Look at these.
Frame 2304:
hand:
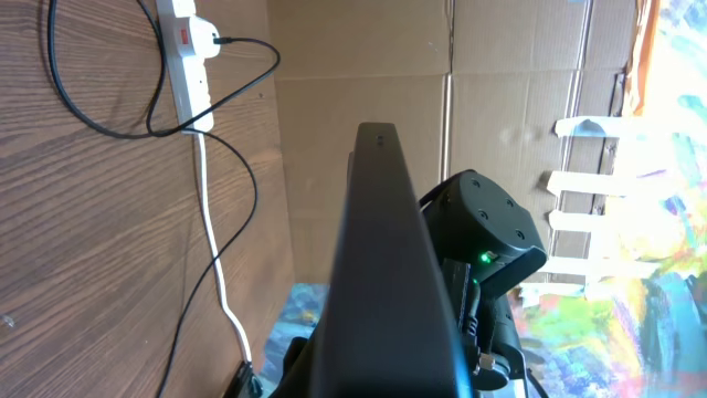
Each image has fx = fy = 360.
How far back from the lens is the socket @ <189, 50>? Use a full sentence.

From the lens, the socket @ <189, 50> is about 46.1 cm away.

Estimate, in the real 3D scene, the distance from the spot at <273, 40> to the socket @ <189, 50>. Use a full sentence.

Going straight from the spot at <273, 40> to the socket @ <189, 50> covers 48.0 cm.

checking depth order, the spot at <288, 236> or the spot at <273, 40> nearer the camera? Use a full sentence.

Out of the spot at <288, 236> and the spot at <273, 40>, closest to the camera is the spot at <273, 40>.

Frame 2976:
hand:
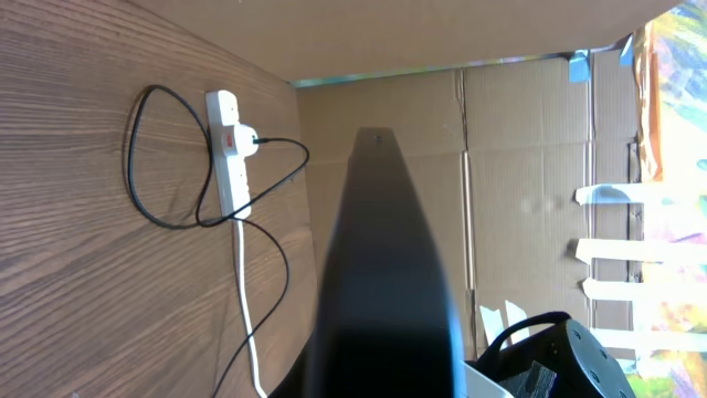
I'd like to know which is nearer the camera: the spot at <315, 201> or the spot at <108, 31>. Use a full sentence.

Measured from the camera, the closer of the spot at <315, 201> and the spot at <108, 31> is the spot at <108, 31>.

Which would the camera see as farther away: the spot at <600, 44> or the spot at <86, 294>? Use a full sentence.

Comparing the spot at <600, 44> with the spot at <86, 294>, the object at greater depth is the spot at <600, 44>.

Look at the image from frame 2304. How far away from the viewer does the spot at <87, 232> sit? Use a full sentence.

Along the camera's viewing axis, the spot at <87, 232> is 35.1 cm out.

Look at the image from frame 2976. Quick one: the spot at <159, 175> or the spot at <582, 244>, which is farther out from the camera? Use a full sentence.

Of the spot at <582, 244> and the spot at <159, 175>, the more remote from the camera is the spot at <582, 244>.

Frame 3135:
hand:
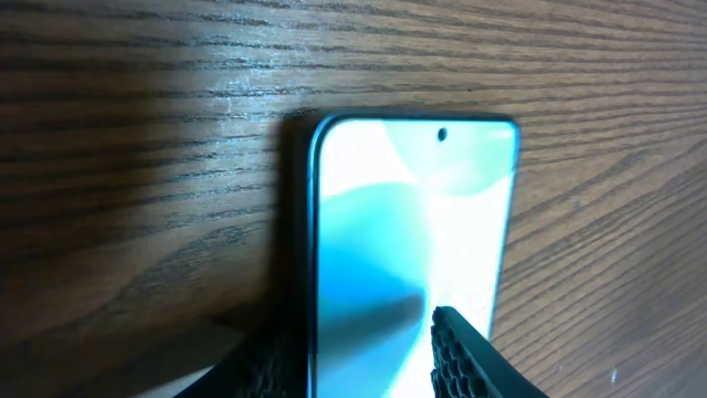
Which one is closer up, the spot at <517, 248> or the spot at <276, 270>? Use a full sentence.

Between the spot at <517, 248> and the spot at <276, 270>, the one more in the foreground is the spot at <276, 270>.

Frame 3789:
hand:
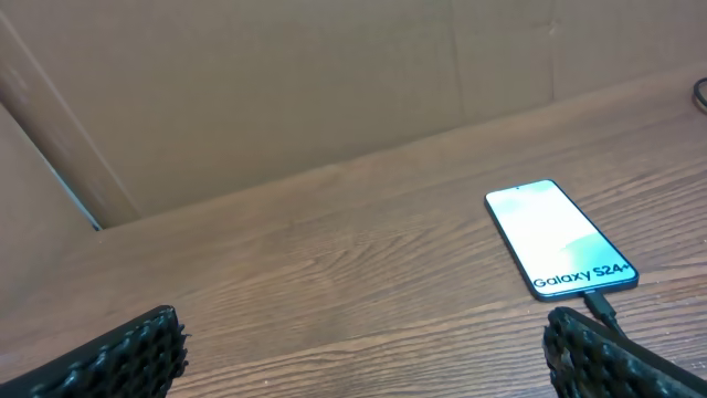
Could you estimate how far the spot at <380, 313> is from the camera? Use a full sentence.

The estimated depth of the spot at <380, 313> from the camera is 31.8 cm.

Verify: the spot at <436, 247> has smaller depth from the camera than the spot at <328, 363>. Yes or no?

No

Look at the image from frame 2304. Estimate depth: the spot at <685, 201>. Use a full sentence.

From the lens, the spot at <685, 201> is about 94.0 cm away.

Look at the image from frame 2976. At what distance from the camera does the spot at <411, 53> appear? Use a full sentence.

The spot at <411, 53> appears at a camera distance of 76.4 cm.

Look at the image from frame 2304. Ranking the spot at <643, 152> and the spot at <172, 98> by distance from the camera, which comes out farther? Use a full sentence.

Comparing how far the spot at <643, 152> and the spot at <172, 98> are from the camera, the farther is the spot at <643, 152>.

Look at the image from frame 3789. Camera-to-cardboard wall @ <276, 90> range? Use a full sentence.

The distance from the camera to the cardboard wall @ <276, 90> comes out to 57.1 cm.

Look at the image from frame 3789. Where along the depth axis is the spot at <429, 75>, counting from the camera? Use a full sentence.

The camera depth at the spot at <429, 75> is 56.2 cm.

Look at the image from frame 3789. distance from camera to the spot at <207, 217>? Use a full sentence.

The spot at <207, 217> has a depth from the camera of 59.8 cm.

